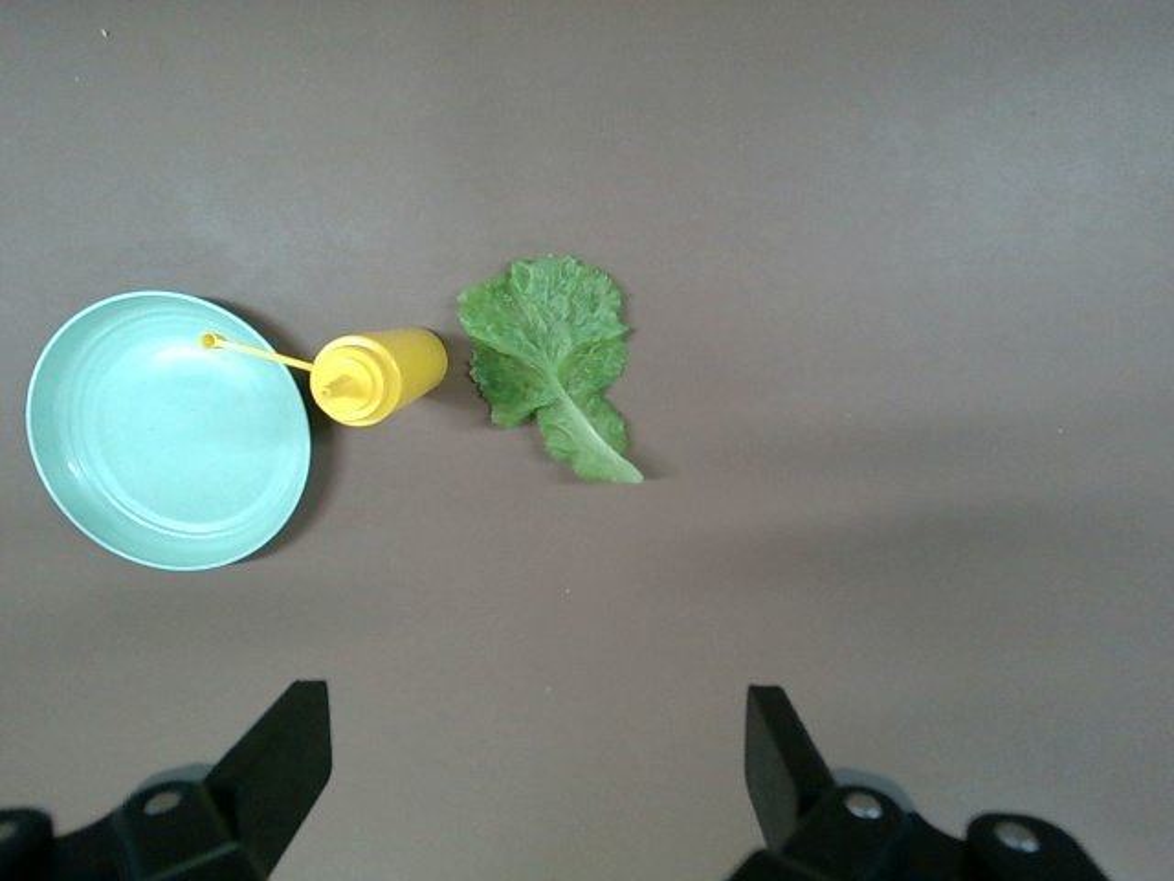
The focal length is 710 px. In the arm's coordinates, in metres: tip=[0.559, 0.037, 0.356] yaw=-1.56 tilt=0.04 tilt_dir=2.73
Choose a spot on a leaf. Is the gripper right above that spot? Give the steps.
Leaf: at (543, 325)
Going straight down, the gripper lands at: (580, 455)
Error right in the image ≈ -0.024 m
Error up in the image ≈ 0.088 m
Image right, in the arm's axes = (cos(yaw), sin(yaw)) = (cos(-1.56), sin(-1.56)) = (0.011, -1.000)
Image up, in the arm's axes = (-sin(yaw), cos(yaw)) = (1.000, 0.011)
Move = error right × image right + error up × image up = -0.024 × (0.011, -1.000) + 0.088 × (1.000, 0.011) = (0.088, 0.025) m
New position = tip + move = (0.559, 0.037) + (0.088, 0.025) = (0.647, 0.062) m
Distance to move = √(0.088² + 0.025²) = 0.091 m
Lined up (within 0.02 m)? 0.091 ≥ 0.02, so no
